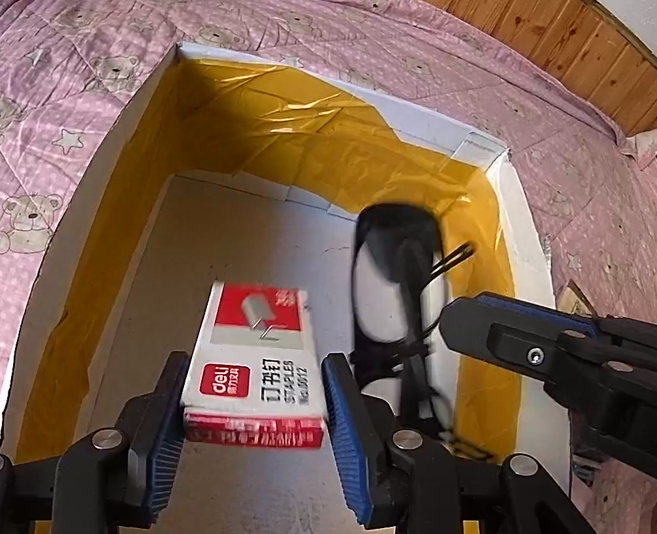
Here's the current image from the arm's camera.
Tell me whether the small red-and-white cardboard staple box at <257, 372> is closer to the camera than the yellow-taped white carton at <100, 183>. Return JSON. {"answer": true}
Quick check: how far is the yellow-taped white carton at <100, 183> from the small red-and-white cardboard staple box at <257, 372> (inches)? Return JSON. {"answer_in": 4.6}
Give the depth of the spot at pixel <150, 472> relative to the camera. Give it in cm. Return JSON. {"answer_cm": 6.6}
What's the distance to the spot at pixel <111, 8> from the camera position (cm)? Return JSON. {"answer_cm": 36.2}
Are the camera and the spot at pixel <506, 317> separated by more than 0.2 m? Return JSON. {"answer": false}
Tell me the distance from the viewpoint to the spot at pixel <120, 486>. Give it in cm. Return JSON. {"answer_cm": 6.2}
